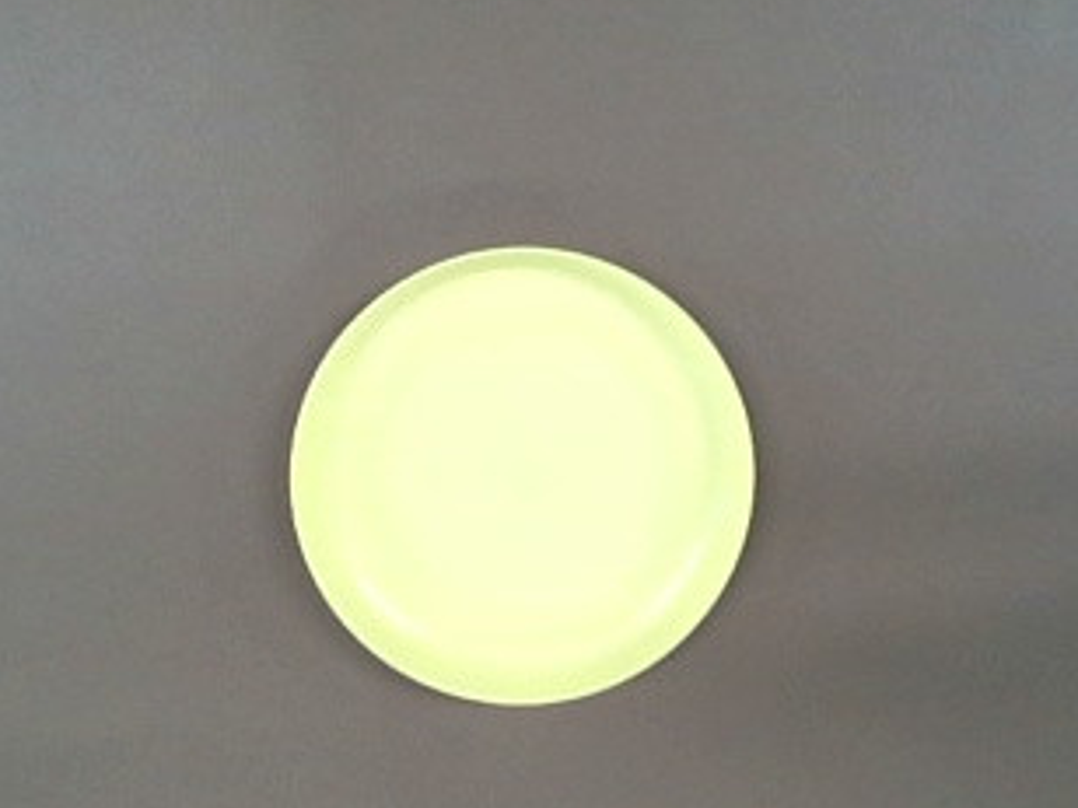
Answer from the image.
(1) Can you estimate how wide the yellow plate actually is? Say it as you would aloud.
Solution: Nineteen centimetres
